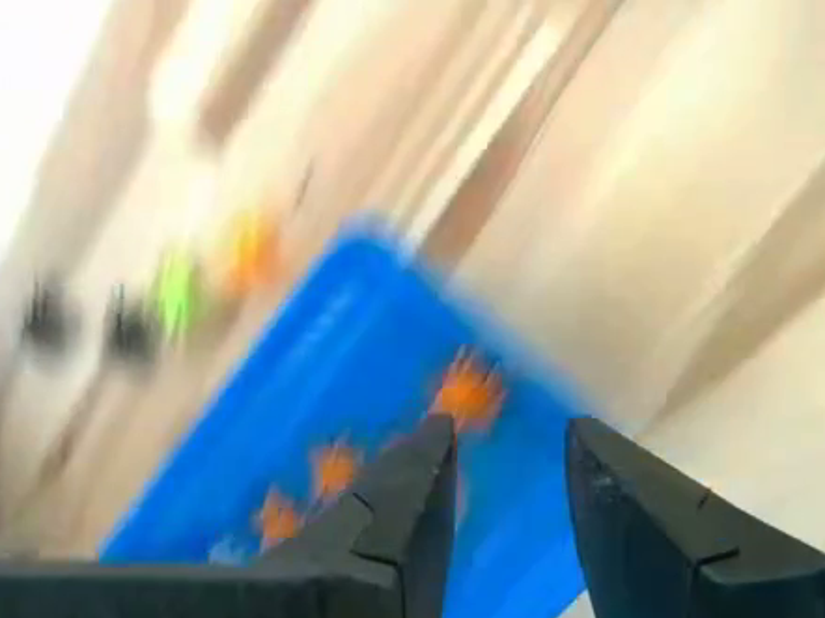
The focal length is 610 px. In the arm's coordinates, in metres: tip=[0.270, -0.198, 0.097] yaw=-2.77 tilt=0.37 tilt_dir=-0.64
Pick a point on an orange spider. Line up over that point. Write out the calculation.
Orange spider: pixel (471, 393)
Where the gripper would land: (552, 386)
Error right in the picture ≈ -0.028 m
Error up in the picture ≈ -0.003 m
Picture right, in the arm's axes = (cos(yaw), sin(yaw)) = (cos(-2.77), sin(-2.77)) = (-0.932, -0.363)
Picture up, in the arm's axes = (-sin(yaw), cos(yaw)) = (0.363, -0.932)
Move = error right · picture right + error up · picture up = -0.028 · (-0.932, -0.363) + (-0.003) · (0.363, -0.932) = (0.025, 0.013) m
Target = tip + move = (0.270, -0.198) + (0.025, 0.013) = (0.295, -0.185) m
Distance to move = √(0.025² + 0.013²) = 0.028 m
Lined up before the move (within 0.02 m)? 0.028 ≥ 0.02, so no
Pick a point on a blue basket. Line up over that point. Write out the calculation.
Blue basket: pixel (338, 374)
Where the gripper would land: (552, 386)
Error right in the picture ≈ -0.077 m
Error up in the picture ≈ 0.003 m
Picture right, in the arm's axes = (cos(yaw), sin(yaw)) = (cos(-2.77), sin(-2.77)) = (-0.932, -0.363)
Picture up, in the arm's axes = (-sin(yaw), cos(yaw)) = (0.363, -0.932)
Move = error right · picture right + error up · picture up = -0.077 · (-0.932, -0.363) + 0.003 · (0.363, -0.932) = (0.073, 0.025) m
Target = tip + move = (0.270, -0.198) + (0.073, 0.025) = (0.343, -0.173) m
Distance to move = √(0.073² + 0.025²) = 0.077 m
Lined up before the move (within 0.02 m)? 0.077 ≥ 0.02, so no
